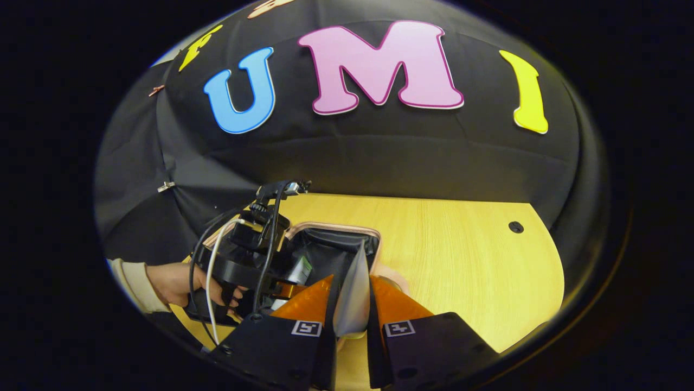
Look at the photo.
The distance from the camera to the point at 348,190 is 59 cm.
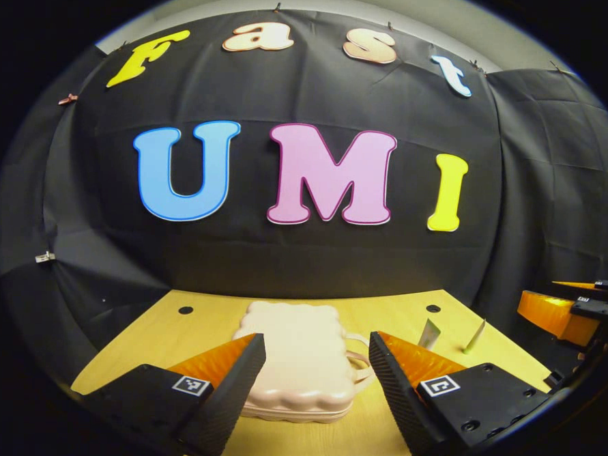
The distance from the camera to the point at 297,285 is 69 cm.
